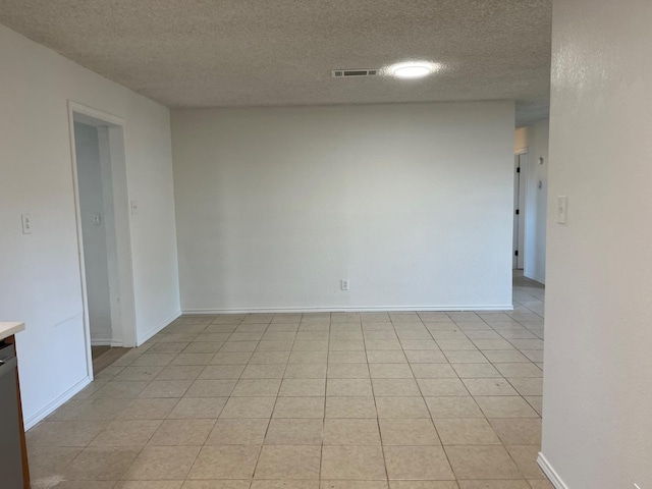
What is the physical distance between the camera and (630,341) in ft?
4.44

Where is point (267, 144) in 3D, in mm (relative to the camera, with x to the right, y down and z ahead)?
(-665, -1140, 4723)

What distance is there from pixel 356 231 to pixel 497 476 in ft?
10.2

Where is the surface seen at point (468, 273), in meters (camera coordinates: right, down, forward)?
(1.64, 0.33, 4.79)

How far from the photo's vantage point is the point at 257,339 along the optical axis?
13.1 feet

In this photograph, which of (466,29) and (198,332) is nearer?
(466,29)

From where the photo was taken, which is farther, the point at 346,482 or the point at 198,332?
the point at 198,332

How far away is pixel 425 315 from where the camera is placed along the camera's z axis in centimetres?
467

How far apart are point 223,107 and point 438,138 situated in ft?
7.98

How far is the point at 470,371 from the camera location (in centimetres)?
317

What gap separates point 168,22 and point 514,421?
3.08 m

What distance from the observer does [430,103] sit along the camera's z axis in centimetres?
462

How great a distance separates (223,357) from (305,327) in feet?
3.35

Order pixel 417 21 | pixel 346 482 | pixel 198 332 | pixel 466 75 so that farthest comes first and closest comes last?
pixel 198 332 > pixel 466 75 > pixel 417 21 > pixel 346 482

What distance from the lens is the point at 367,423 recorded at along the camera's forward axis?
8.06 ft

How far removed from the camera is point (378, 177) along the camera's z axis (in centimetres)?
473

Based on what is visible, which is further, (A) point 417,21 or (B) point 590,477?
(A) point 417,21

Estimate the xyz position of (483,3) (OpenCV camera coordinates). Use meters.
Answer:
(0.85, -1.30, 2.25)

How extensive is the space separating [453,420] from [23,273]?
8.86 ft

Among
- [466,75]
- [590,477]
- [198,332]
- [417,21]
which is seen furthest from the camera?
[198,332]

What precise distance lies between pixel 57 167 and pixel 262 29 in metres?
1.65

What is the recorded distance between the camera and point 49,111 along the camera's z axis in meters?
2.73

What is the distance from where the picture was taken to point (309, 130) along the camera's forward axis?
469 cm
